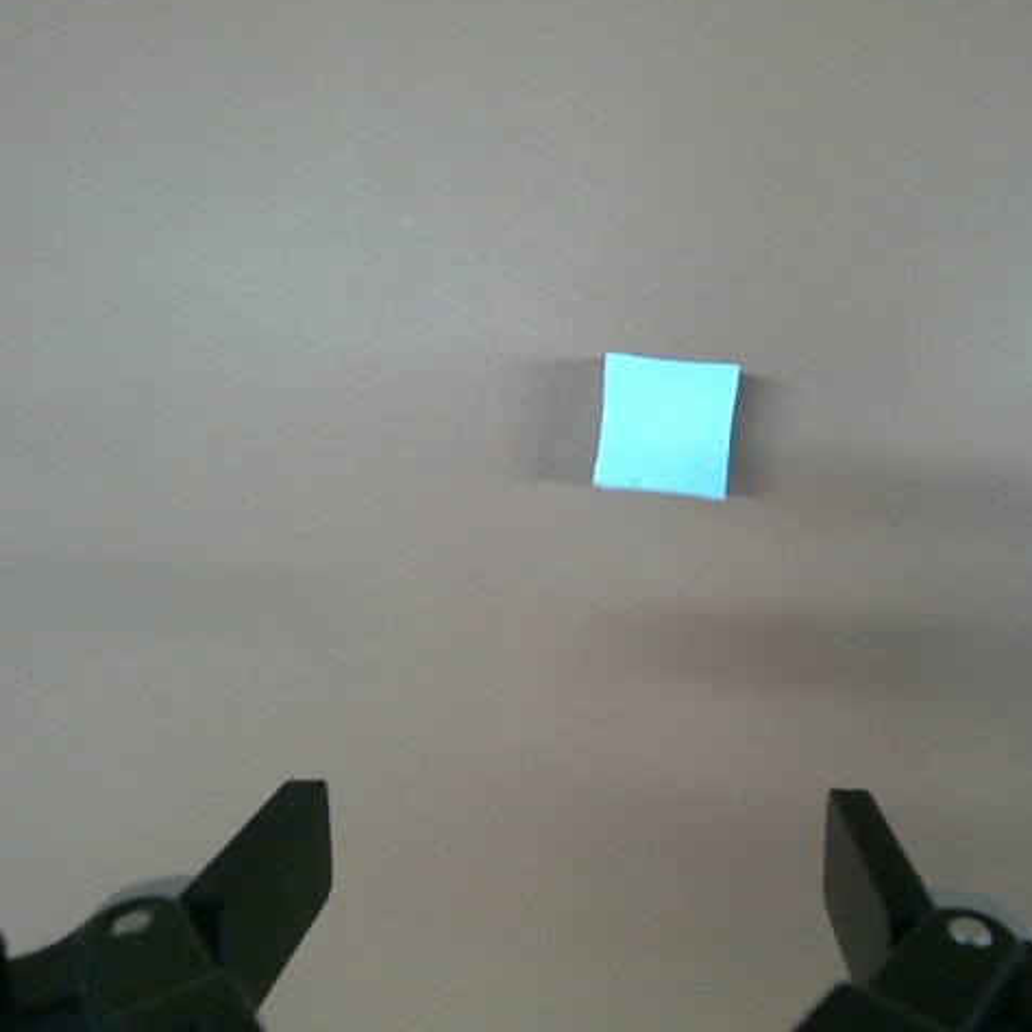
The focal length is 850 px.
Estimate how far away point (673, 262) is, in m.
0.419
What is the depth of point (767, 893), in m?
0.462
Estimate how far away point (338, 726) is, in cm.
45.4
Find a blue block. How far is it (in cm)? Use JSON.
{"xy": [665, 412], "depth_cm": 37.1}
